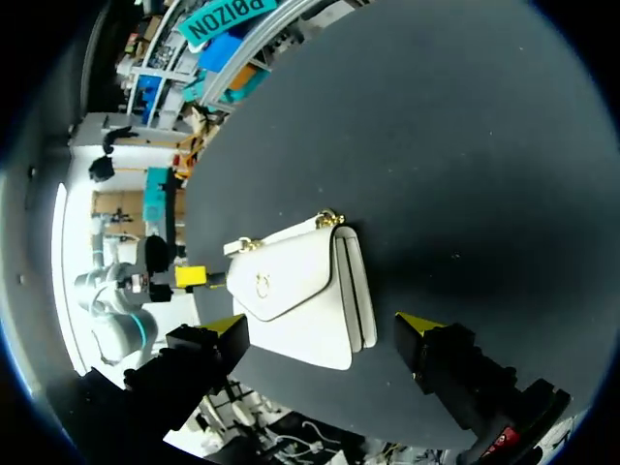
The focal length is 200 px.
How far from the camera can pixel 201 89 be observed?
1481mm

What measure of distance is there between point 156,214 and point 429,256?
167.2cm

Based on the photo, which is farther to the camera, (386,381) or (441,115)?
(386,381)

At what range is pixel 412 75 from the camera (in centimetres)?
15.6

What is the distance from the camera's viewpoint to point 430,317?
0.540ft

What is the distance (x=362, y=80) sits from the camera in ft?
0.639

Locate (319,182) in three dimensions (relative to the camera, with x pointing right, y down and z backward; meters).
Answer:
(-0.002, -0.071, -0.244)

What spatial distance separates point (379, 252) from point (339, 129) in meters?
0.152

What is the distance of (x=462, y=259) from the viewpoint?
147 mm

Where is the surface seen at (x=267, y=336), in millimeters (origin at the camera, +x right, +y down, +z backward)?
(-67, 122, -235)

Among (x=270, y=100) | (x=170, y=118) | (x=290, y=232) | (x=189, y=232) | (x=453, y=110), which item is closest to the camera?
(x=453, y=110)

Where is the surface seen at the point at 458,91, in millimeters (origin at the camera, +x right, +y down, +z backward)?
(138, -149, -128)

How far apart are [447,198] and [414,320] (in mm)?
119

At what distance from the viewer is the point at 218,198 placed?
43.9 cm

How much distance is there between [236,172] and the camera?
0.379 m

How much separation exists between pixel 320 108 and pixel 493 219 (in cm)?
24.5

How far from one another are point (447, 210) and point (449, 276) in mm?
58

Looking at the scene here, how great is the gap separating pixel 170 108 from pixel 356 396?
3561mm

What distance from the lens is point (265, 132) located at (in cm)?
31.5

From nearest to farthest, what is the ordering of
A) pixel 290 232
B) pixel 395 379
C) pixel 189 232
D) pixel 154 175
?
pixel 395 379 → pixel 290 232 → pixel 189 232 → pixel 154 175

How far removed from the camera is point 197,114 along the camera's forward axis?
1882mm

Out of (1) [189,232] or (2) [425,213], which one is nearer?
(2) [425,213]

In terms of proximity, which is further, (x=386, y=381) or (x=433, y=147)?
(x=386, y=381)
